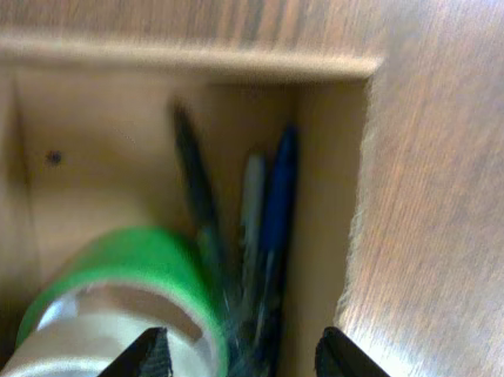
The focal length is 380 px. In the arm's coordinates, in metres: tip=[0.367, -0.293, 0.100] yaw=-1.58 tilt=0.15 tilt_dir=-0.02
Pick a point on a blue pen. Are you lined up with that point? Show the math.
Blue pen: pixel (281, 188)
Where the gripper would land: (248, 219)
Gap right in the image ≈ 0.016 m
Gap up in the image ≈ 0.017 m
Image right, in the arm's axes = (cos(yaw), sin(yaw)) = (cos(-1.58), sin(-1.58)) = (-0.009, -1.000)
Image up, in the arm's axes = (-sin(yaw), cos(yaw)) = (1.000, -0.009)
Move = gap right * image right + gap up * image up = 0.016 * (-0.009, -1.000) + 0.017 * (1.000, -0.009) = (0.017, -0.016) m
New position = tip + move = (0.367, -0.293) + (0.017, -0.016) = (0.384, -0.309) m
Distance to move = sqrt(0.017^2 + (-0.016)^2) = 0.023 m
Lined up (within 0.02 m)? 0.023 >= 0.02, so no
